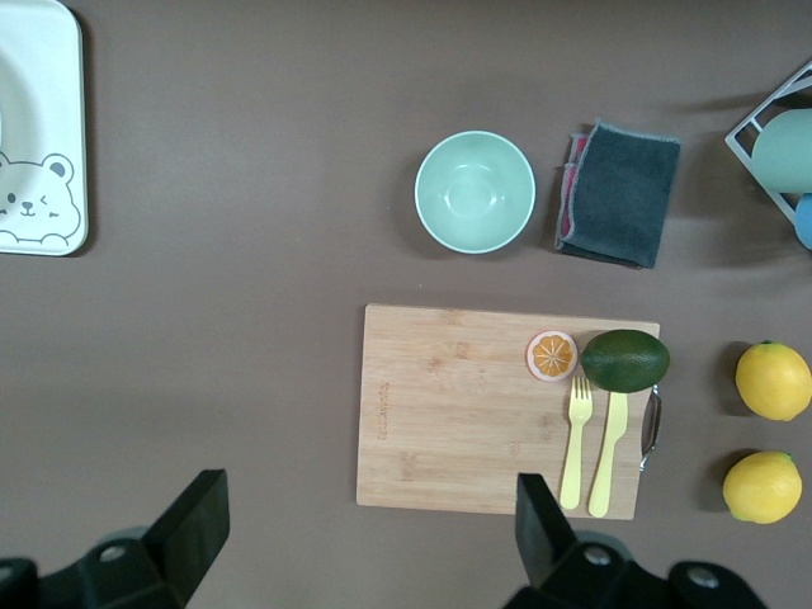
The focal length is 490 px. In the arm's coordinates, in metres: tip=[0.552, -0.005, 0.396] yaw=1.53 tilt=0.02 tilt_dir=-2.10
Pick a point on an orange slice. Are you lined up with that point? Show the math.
Orange slice: at (551, 349)
Where the gripper would land: (402, 323)
Offset right in the image ≈ 0.164 m
Offset up in the image ≈ -0.031 m
Image right, in the arm's axes = (cos(yaw), sin(yaw)) = (cos(1.53), sin(1.53)) = (0.041, 0.999)
Image up, in the arm's axes = (-sin(yaw), cos(yaw)) = (-0.999, 0.041)
Move = offset right · image right + offset up · image up = 0.164 · (0.041, 0.999) + (-0.031) · (-0.999, 0.041) = (0.038, 0.163) m
Goal = tip + move = (0.552, -0.005) + (0.038, 0.163) = (0.590, 0.158) m
Distance to move = √(0.038² + 0.163²) = 0.167 m
Lined up (within 0.02 m)? 0.167 ≥ 0.02, so no
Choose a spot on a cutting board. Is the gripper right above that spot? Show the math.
Cutting board: at (458, 418)
Where the gripper would land: (402, 323)
Offset right in the image ≈ 0.062 m
Offset up in the image ≈ -0.110 m
Image right, in the arm's axes = (cos(yaw), sin(yaw)) = (cos(1.53), sin(1.53)) = (0.041, 0.999)
Image up, in the arm's axes = (-sin(yaw), cos(yaw)) = (-0.999, 0.041)
Move = offset right · image right + offset up · image up = 0.062 · (0.041, 0.999) + (-0.110) · (-0.999, 0.041) = (0.112, 0.057) m
Goal = tip + move = (0.552, -0.005) + (0.112, 0.057) = (0.664, 0.052) m
Distance to move = √(0.112² + 0.057²) = 0.126 m
Lined up (within 0.02 m)? 0.126 ≥ 0.02, so no
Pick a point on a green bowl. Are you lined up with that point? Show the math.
Green bowl: at (475, 187)
Where the gripper would land: (402, 323)
Offset right in the image ≈ 0.080 m
Offset up in the image ≈ 0.146 m
Image right, in the arm's axes = (cos(yaw), sin(yaw)) = (cos(1.53), sin(1.53)) = (0.041, 0.999)
Image up, in the arm's axes = (-sin(yaw), cos(yaw)) = (-0.999, 0.041)
Move = offset right · image right + offset up · image up = 0.080 · (0.041, 0.999) + 0.146 · (-0.999, 0.041) = (-0.143, 0.086) m
Goal = tip + move = (0.552, -0.005) + (-0.143, 0.086) = (0.409, 0.081) m
Distance to move = √((-0.143)² + 0.086²) = 0.167 m
Lined up (within 0.02 m)? 0.167 ≥ 0.02, so no
